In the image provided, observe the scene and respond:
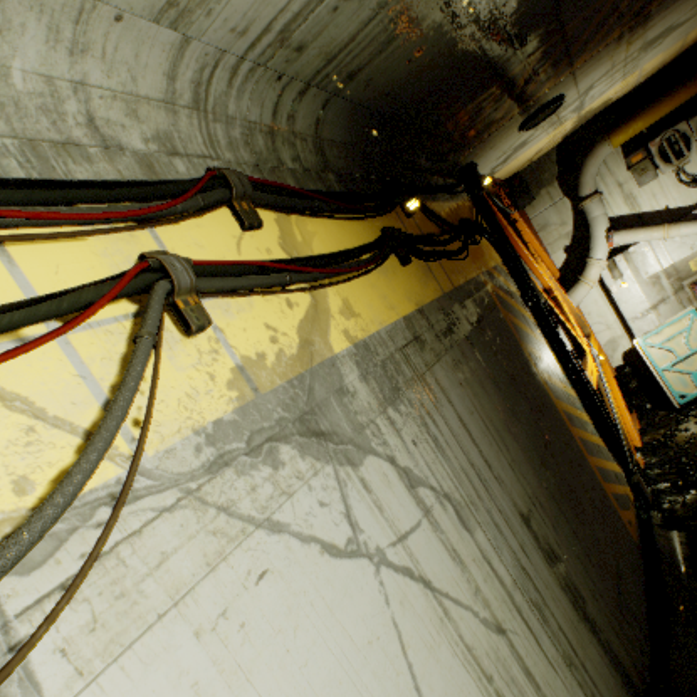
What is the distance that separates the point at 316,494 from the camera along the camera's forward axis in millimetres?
2611

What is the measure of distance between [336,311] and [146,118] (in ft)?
4.96

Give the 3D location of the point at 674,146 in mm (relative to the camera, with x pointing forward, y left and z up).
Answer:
(12275, -7353, 4462)

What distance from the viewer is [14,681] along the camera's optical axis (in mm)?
1364

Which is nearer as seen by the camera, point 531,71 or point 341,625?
point 341,625

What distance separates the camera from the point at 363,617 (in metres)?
2.42

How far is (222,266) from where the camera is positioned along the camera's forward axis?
2842 mm

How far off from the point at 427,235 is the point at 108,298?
4.52 meters

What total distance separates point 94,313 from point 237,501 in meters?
0.91

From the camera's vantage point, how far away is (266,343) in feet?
9.60

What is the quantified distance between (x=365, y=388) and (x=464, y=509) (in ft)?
3.82

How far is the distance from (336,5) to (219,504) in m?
3.07

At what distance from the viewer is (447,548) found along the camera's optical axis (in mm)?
3280

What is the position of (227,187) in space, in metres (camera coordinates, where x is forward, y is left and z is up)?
(3.31, 0.69, 0.91)

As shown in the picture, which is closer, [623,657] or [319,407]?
[319,407]

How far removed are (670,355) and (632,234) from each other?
308 cm

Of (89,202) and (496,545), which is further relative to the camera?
(496,545)

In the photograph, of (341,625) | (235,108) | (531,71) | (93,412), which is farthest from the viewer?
(531,71)

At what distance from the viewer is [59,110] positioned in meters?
2.58

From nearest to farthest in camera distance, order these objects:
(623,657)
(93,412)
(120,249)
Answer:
(93,412) → (120,249) → (623,657)

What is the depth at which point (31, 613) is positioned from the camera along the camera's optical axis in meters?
1.48

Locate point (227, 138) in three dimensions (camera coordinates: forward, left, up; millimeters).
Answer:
(3645, 754, 1304)

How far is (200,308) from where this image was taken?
2591 mm
